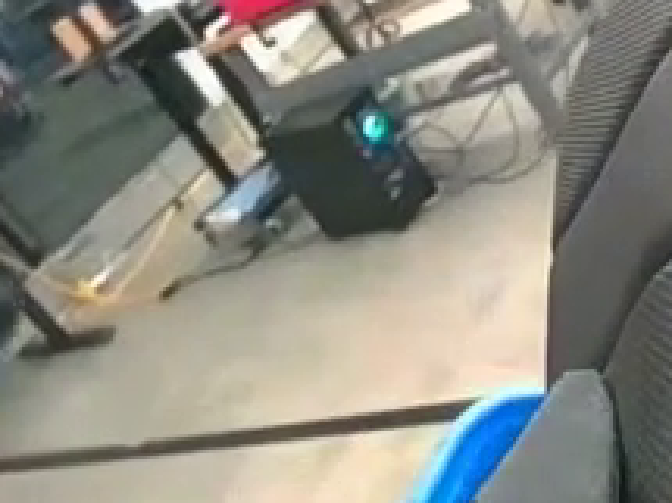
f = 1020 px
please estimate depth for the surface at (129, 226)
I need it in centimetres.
571
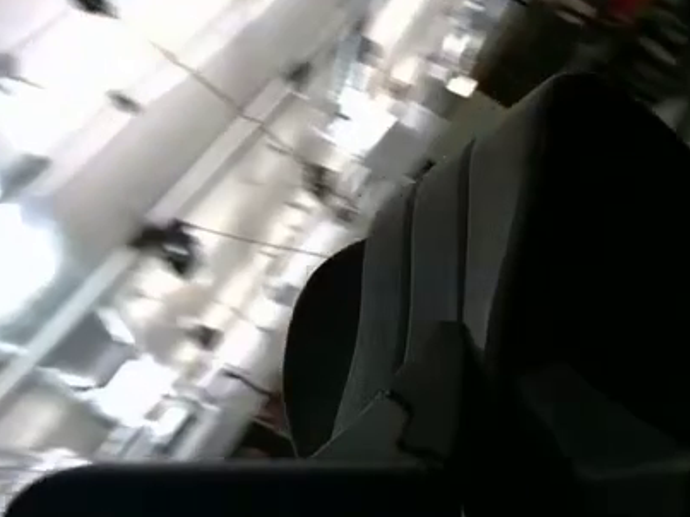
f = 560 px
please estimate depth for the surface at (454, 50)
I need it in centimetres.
471
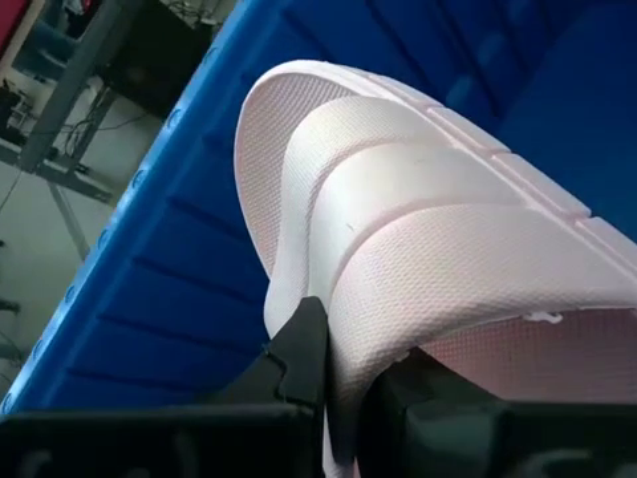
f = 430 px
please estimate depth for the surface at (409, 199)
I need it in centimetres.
9
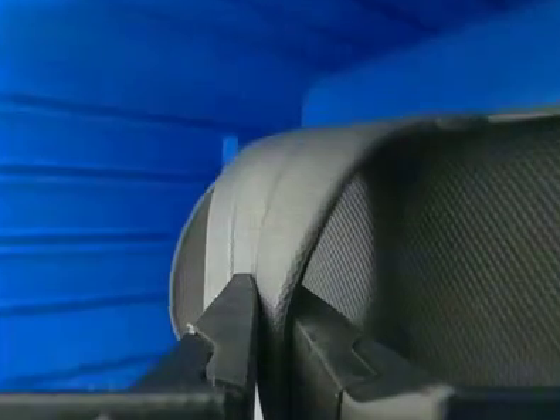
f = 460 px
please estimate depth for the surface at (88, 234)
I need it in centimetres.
21
